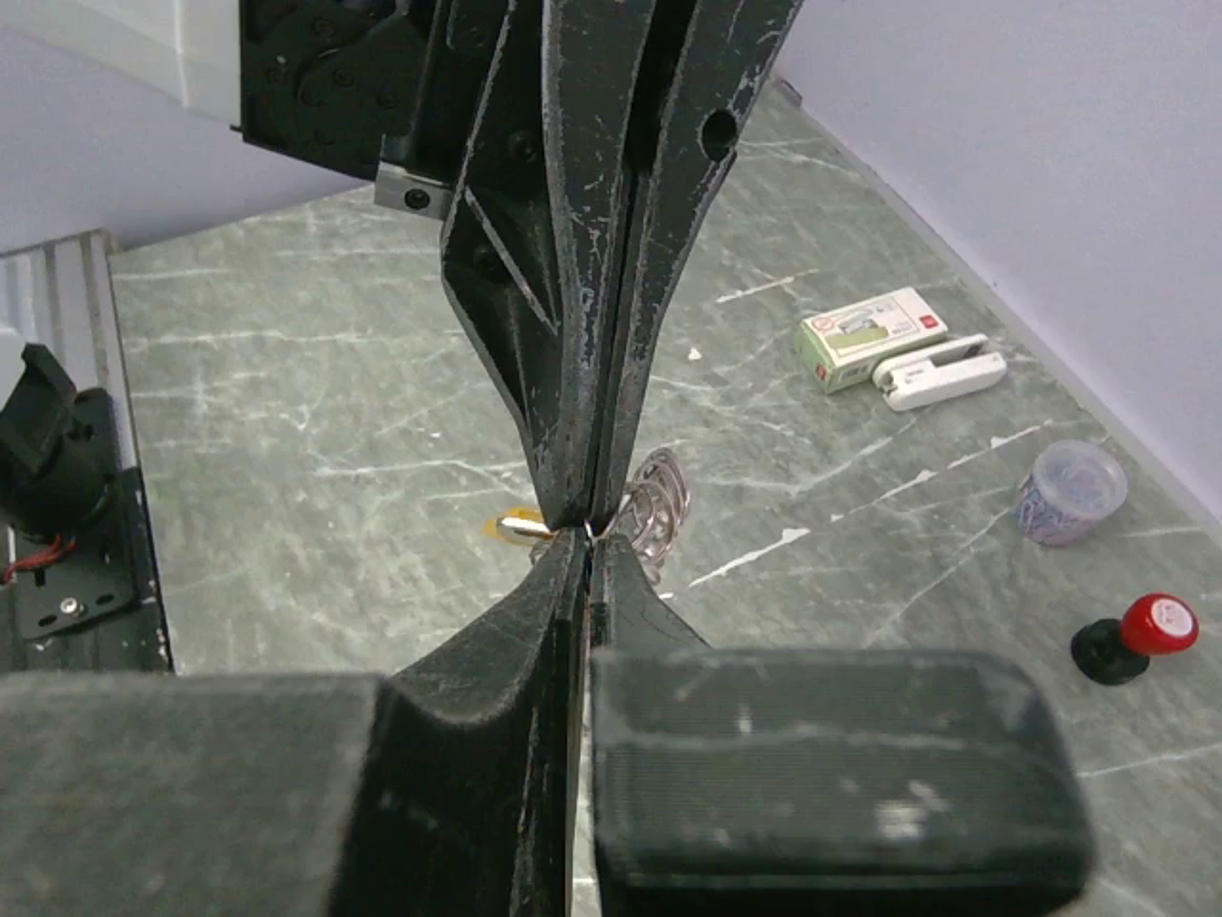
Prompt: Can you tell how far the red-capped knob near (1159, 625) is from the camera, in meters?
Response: around 0.440 m

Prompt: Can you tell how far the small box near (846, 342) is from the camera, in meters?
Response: around 0.599 m

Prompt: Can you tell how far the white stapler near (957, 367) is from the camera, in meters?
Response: around 0.602 m

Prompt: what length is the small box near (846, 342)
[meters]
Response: around 0.115 m

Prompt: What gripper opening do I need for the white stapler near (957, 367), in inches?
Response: around 1.8 in

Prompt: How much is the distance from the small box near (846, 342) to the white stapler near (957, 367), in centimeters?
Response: around 9.2 cm

